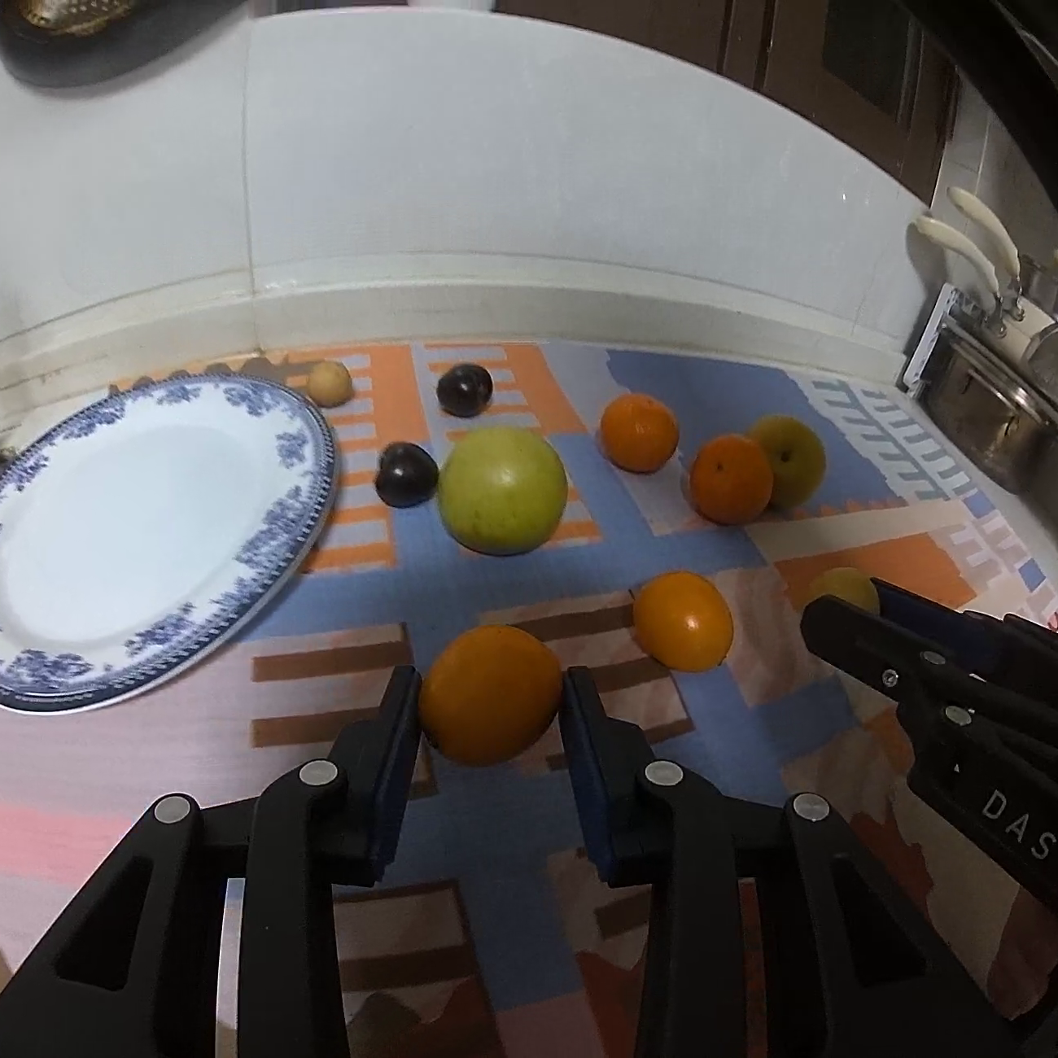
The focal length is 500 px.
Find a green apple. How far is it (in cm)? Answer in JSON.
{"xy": [502, 490], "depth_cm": 17.2}
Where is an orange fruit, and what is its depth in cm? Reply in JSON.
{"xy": [488, 696], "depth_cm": 10.2}
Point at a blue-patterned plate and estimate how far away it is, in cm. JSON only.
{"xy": [159, 516], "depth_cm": 18.7}
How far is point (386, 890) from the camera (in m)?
0.109
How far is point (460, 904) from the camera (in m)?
0.108
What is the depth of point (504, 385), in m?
0.287
